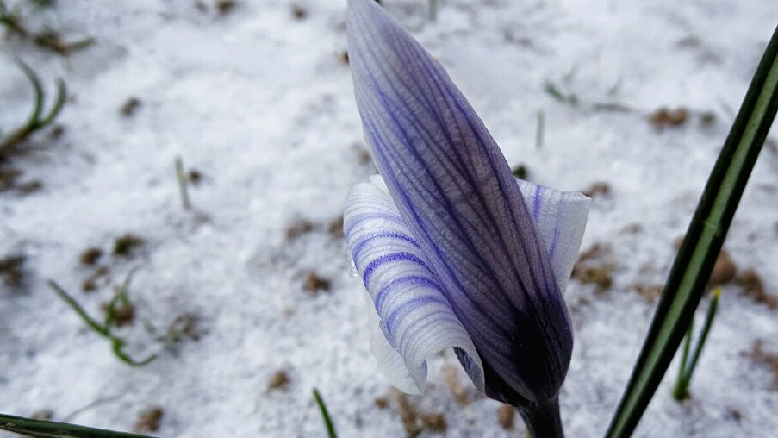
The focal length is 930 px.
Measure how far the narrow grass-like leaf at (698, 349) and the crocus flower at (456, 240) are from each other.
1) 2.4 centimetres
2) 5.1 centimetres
2
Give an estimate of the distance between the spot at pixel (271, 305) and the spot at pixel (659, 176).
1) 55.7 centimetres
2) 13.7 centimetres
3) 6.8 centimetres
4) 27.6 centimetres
3
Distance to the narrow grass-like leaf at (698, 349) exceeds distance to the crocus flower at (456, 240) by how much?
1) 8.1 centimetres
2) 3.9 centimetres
2
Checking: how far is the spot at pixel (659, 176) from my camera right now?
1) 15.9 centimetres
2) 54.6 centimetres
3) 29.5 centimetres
1
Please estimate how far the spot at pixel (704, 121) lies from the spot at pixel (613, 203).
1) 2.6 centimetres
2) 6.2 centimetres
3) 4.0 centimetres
1
